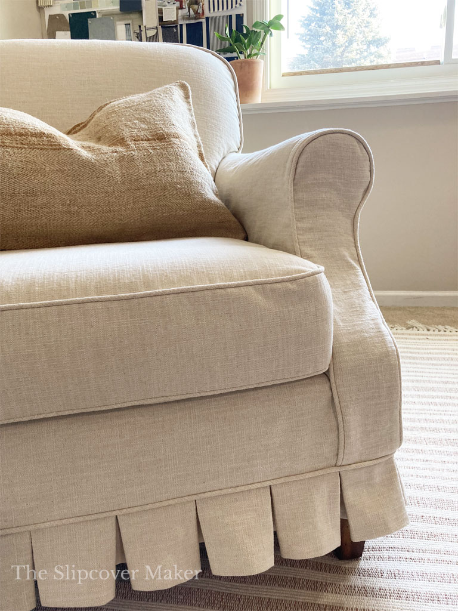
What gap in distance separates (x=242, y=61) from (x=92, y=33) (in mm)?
703

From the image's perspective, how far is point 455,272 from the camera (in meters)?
1.99

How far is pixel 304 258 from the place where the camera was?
2.39 ft

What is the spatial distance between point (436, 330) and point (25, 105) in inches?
58.1

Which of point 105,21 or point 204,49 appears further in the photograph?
point 105,21

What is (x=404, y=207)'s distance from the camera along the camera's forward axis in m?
1.97

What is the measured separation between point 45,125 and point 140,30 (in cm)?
146

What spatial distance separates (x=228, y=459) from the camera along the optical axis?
2.07 ft

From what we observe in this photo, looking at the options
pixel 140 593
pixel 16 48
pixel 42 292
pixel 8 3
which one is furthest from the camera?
pixel 8 3

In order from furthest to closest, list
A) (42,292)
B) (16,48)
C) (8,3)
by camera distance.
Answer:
(8,3)
(16,48)
(42,292)

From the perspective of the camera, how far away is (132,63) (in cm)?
115

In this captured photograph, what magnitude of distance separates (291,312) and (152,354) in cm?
18

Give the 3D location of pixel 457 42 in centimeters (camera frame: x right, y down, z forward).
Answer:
(91, -105, 190)

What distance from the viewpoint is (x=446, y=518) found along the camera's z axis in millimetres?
816

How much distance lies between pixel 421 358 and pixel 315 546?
97 centimetres

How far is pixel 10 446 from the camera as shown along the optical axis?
1.90ft

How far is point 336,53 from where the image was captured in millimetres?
2035

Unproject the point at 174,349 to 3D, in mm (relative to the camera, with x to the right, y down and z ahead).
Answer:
(-65, 53, 571)

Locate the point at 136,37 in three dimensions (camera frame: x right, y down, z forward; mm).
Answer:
(-393, -1143, 2039)

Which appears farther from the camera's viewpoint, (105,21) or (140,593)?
(105,21)

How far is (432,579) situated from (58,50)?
1300 mm

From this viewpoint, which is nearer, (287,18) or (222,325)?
(222,325)

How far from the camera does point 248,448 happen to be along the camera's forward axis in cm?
64
